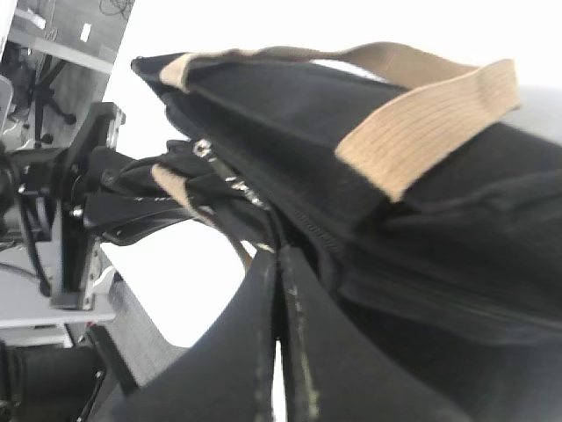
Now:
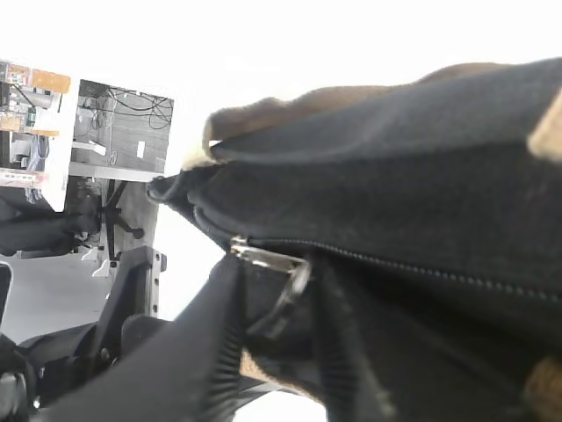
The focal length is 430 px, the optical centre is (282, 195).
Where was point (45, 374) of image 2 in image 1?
[30, 170]
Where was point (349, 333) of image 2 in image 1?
on the gripper
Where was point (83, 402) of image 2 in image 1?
on the gripper
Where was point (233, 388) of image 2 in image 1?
on the gripper
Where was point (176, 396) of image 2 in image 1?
on the gripper
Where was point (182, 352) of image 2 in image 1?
on the gripper
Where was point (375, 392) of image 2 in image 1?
on the gripper
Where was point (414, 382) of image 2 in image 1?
on the gripper
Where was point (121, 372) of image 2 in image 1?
on the gripper
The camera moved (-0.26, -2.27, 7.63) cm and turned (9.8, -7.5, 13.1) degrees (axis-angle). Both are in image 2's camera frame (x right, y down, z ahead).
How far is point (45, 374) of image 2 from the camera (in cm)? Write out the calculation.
Same point in image 1: (30, 170)
Lens distortion: small
Without the rotation = (30, 170) rotated by (-9.8, 7.5, -13.1) degrees = (106, 291)
Shift in y = 291 - 374 = -83 px
Pixels from centre = 291 - 195 = 96 px
Depth = (focal length * move down - pixels from centre * move ahead) / shift = (430 * (-2.27) - 96 * 7.63) / (-83) = (-976.1 - 732.48) / (-83) = -1708.58 / (-83) = 20.6 cm
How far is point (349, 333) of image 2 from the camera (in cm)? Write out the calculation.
Same point in image 1: it moves with the camera, so can't triangulate
Depth ≈ 7.9 cm
